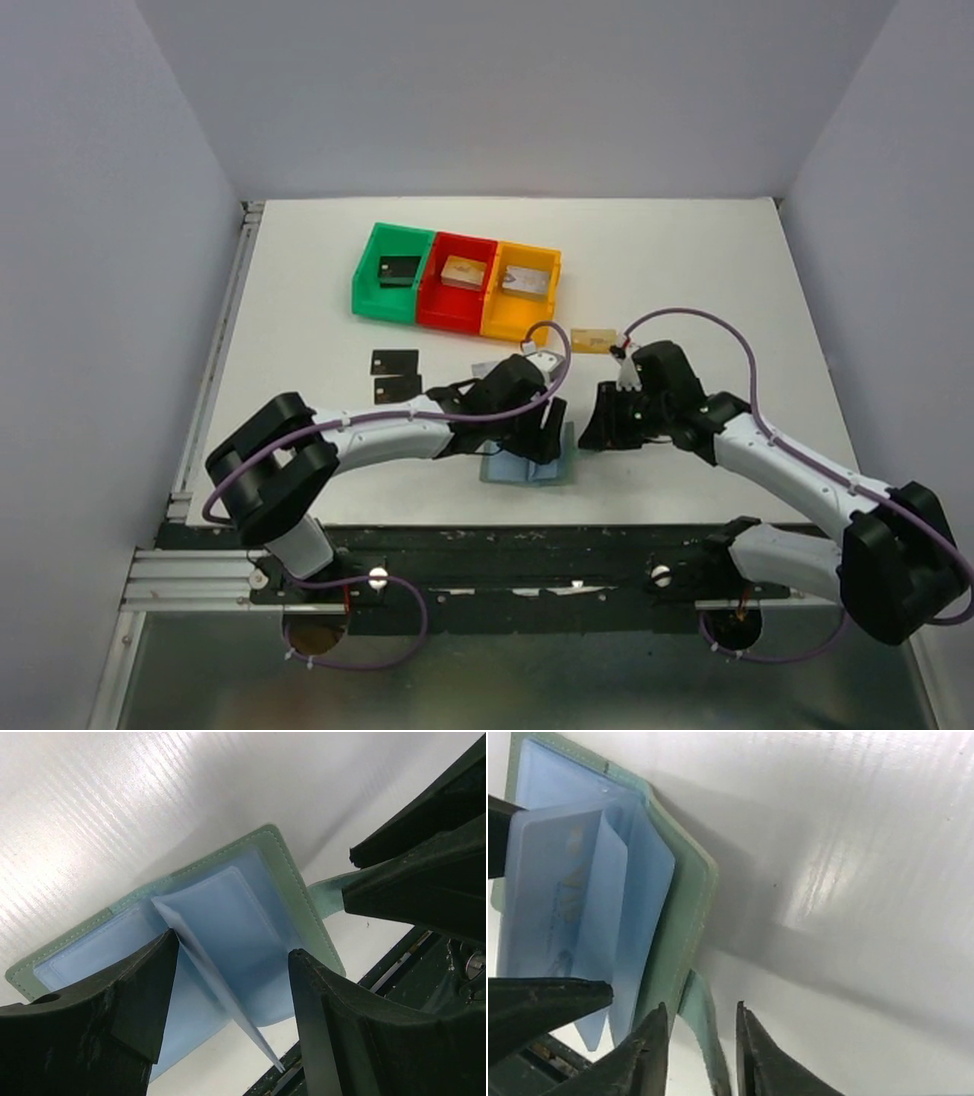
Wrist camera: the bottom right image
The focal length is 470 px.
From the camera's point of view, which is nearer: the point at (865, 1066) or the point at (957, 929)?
The point at (957, 929) is nearer the lens.

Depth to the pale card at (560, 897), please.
It's 16.7 cm away.

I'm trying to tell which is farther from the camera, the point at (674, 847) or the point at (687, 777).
the point at (687, 777)

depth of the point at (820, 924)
It's about 18.2 cm away.

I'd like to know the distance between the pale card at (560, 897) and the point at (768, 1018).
About 9.9 cm, straight-line.

